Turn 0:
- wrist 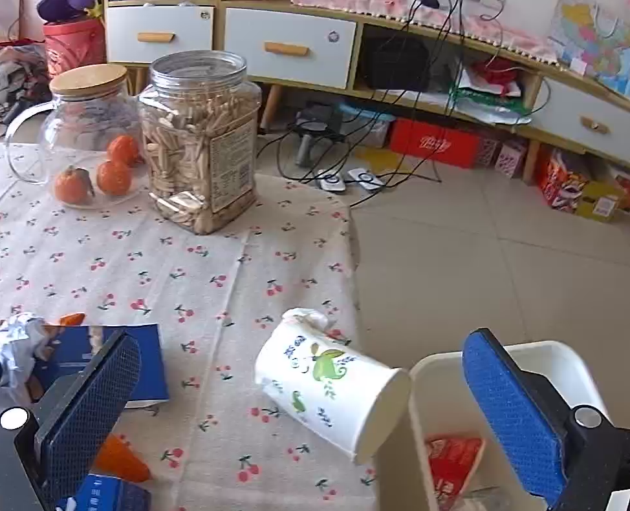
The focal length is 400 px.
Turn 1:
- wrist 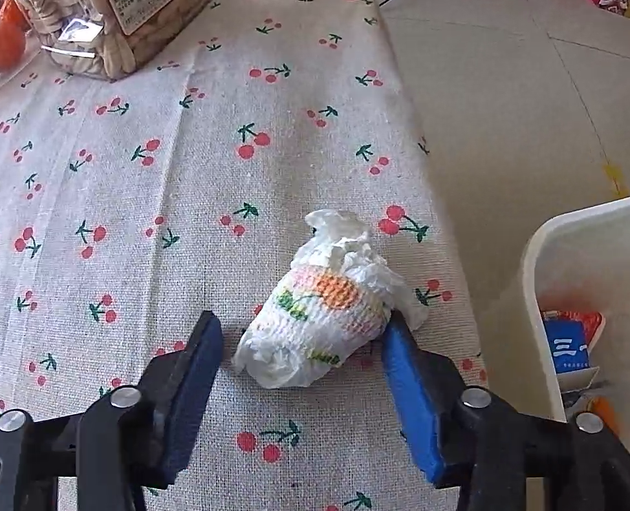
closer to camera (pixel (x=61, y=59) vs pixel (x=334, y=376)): Pixel (x=334, y=376).
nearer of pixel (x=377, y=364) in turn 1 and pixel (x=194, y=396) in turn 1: Pixel (x=194, y=396) in turn 1.
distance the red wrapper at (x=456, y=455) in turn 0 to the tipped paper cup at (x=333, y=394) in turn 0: 38 centimetres.
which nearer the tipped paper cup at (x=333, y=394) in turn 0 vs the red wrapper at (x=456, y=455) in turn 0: The tipped paper cup.
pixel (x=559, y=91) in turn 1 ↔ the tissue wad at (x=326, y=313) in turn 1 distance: 71 centimetres.
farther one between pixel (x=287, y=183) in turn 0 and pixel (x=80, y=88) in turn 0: Pixel (x=287, y=183) in turn 0.
